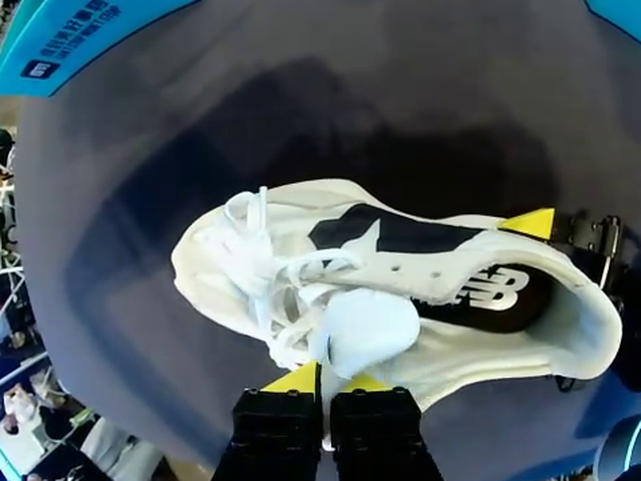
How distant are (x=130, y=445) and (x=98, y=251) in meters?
1.401

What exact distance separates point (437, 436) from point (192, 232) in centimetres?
30.3

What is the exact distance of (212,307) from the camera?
0.180 meters

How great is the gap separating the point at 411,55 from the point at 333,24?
6.7cm

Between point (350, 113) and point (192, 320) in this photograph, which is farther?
point (192, 320)

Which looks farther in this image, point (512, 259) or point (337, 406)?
point (512, 259)

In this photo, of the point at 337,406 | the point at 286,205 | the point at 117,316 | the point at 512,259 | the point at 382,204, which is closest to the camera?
the point at 337,406

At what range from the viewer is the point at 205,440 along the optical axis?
302 millimetres

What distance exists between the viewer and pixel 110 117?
0.239 meters

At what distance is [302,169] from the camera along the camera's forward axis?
0.209 m

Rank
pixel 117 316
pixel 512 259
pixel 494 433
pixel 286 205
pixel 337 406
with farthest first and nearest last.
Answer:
pixel 117 316 → pixel 494 433 → pixel 286 205 → pixel 512 259 → pixel 337 406

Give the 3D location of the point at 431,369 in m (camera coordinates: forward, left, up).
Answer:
(0.131, -0.059, -0.068)

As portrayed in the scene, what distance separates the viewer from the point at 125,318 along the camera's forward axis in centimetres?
28.6

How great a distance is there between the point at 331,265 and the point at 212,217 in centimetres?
9.8

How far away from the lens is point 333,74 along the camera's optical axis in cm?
19.0

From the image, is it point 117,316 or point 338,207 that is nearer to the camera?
point 338,207

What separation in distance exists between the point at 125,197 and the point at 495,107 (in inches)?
14.01

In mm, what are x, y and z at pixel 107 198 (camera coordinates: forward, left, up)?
(259, 246, 51)

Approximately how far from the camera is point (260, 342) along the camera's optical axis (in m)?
0.245

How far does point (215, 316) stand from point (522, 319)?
212mm

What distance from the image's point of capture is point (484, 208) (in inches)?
7.30

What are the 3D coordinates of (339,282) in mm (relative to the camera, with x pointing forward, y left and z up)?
(114, -8, -17)

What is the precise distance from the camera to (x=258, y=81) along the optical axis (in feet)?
0.662
